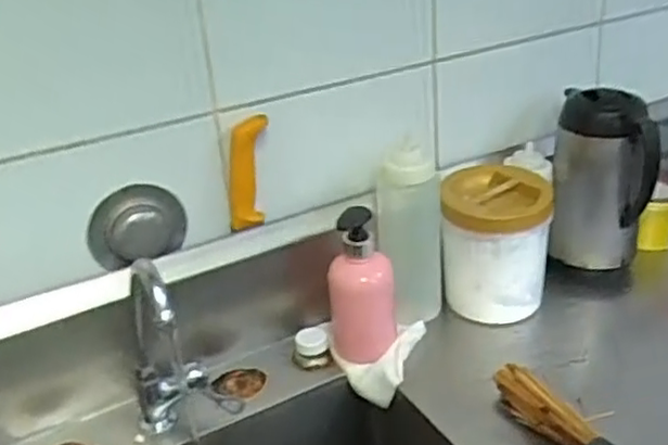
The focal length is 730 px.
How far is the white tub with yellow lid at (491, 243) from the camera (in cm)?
95.8
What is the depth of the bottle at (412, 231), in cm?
93.3
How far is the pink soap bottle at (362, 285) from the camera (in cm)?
86.8
